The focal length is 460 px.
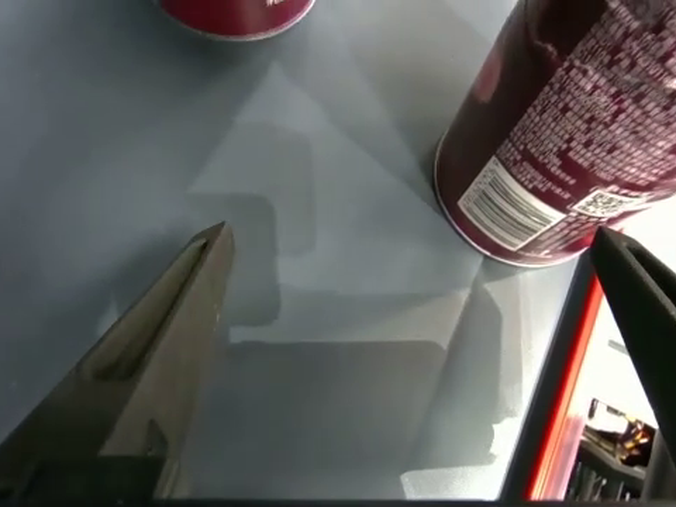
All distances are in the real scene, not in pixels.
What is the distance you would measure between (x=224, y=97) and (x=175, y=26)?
3.7 centimetres

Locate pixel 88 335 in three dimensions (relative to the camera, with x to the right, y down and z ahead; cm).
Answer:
(-7.8, 2.6, 15.1)

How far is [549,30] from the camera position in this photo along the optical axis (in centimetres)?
9.3

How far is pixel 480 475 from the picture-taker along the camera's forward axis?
14.0cm

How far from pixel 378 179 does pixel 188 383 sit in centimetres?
10.0

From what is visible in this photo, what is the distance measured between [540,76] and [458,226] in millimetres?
69

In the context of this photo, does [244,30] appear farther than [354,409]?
Yes

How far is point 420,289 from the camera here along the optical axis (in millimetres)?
157

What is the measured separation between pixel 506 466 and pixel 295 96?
150mm

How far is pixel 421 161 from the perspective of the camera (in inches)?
6.75

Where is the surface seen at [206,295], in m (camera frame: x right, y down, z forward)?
(-0.030, 0.010, 0.110)

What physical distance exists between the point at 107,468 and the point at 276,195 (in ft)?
0.37

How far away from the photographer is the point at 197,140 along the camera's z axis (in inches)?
6.78

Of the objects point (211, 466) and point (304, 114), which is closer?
point (211, 466)

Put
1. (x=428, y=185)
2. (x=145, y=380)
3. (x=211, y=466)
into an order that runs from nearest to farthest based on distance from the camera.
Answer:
(x=145, y=380) < (x=211, y=466) < (x=428, y=185)

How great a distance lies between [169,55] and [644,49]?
162mm

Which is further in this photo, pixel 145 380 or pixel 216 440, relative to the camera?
pixel 216 440

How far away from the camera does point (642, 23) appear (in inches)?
2.99

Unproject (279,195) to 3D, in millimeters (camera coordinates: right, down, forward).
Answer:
(-20, -20, 167)

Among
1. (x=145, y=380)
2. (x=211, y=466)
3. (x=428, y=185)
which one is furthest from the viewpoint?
(x=428, y=185)

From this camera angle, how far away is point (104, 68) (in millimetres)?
180

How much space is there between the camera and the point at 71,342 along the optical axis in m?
0.15

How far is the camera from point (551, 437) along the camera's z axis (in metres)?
0.14
